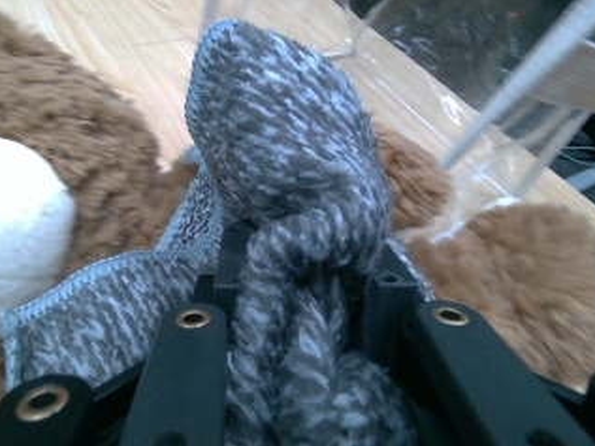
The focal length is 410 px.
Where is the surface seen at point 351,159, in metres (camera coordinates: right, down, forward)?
(0.012, -0.014, 0.094)

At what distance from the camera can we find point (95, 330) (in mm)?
115

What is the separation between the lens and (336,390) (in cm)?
7.1

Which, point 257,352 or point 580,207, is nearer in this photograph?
point 257,352

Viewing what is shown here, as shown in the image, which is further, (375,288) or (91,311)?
(91,311)

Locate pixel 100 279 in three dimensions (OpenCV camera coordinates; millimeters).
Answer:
(-65, 19, 129)

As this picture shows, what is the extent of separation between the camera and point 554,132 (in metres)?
0.339

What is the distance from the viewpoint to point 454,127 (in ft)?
1.437

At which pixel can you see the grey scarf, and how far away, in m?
(287, 185), 0.091 m

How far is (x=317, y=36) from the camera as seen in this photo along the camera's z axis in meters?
0.484

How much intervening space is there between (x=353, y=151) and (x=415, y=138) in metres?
0.331

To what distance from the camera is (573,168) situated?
5.870 feet

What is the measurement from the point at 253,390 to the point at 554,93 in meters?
0.171

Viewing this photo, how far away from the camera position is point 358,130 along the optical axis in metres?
0.100

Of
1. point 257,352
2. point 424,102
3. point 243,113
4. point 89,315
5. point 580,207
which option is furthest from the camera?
point 424,102

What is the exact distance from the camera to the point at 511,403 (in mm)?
55

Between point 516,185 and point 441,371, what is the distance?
382mm

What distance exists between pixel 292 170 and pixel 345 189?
0.012m
